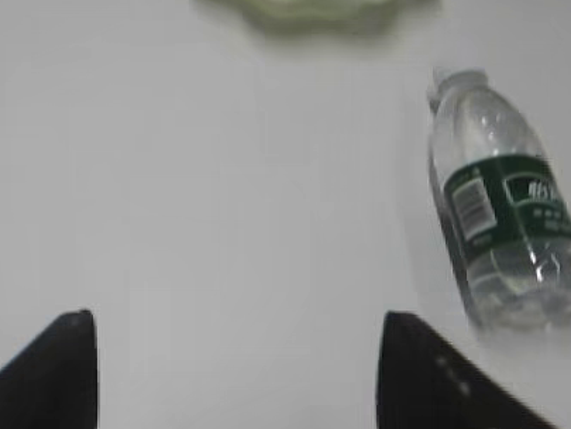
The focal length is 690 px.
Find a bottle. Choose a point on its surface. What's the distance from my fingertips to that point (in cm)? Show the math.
Where the fingertips would meet: at (233, 360), depth ≈ 12.0 cm
Bottle: at (525, 258), depth ≈ 34.3 cm
Ahead = object depth - fingertip depth = 34.3 - 12.0 = 22.3 cm
Right of the fingertips ≈ 14.8 cm
Down from the fingertips ≈ 0.8 cm
Distance = sqrt(ahead^2 + right^2 + down^2) = sqrt(22.3^2 + 14.8^2 + 0.8^2) = 26.8 cm
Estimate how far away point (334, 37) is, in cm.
50.8
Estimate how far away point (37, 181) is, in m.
0.414
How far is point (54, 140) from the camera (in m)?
0.434
